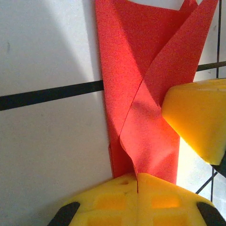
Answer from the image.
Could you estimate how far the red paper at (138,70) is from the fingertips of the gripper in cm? roughly 5.5 centimeters
